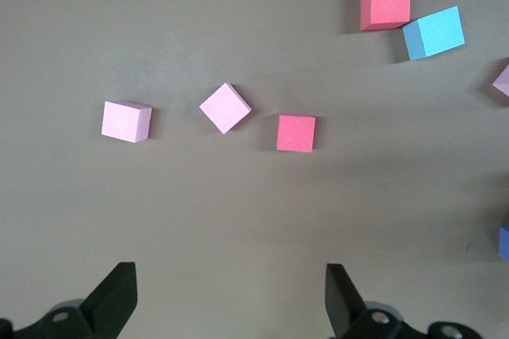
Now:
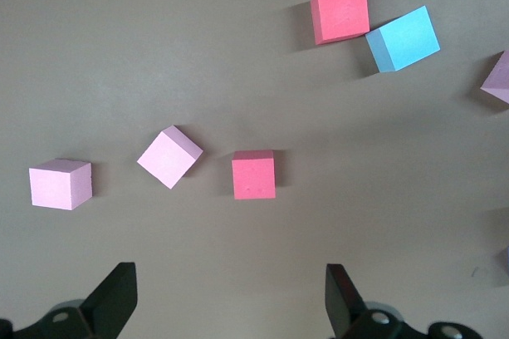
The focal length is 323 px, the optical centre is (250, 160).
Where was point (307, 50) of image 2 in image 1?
[352, 34]
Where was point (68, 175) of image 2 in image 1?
[138, 112]
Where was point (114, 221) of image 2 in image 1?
[163, 162]
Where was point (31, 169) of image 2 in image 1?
[107, 103]
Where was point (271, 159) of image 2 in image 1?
[313, 119]
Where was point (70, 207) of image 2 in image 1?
[133, 139]
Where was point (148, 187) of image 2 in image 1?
[198, 135]
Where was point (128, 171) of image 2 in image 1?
[184, 118]
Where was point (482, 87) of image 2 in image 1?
[494, 84]
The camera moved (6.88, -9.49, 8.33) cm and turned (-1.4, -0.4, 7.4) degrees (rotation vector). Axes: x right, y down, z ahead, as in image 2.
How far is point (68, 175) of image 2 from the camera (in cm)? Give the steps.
Same point in image 1: (138, 112)
Lens distortion: small
Corrected for the turn = (138, 112) rotated by (1.4, 0.4, -7.4) degrees = (134, 119)
Disparity in x = 134 - 68 = 66 px
Pixels from centre = 134 - 250 = -116 px
Depth = (focal length * move right - pixels from centre * move ahead) / disparity = (323 * 6.88 - (-116) * 8.33) / 66 = (2222.24 - (-966.28)) / 66 = 3188.52 / 66 = 48.3 cm
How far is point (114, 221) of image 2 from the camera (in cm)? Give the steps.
Same point in image 1: (163, 162)
Lens distortion: small
Corrected for the turn = (163, 162) rotated by (1.4, 0.4, -7.4) degrees = (166, 165)
Disparity in y = 165 - 221 = -56 px
Pixels from centre = 165 - 160 = 5 px
Depth = (focal length * move down - pixels from centre * move ahead) / disparity = (323 * (-9.49) - 5 * 8.33) / (-56) = (-3065.27 - 41.65) / (-56) = -3106.92 / (-56) = 55.5 cm
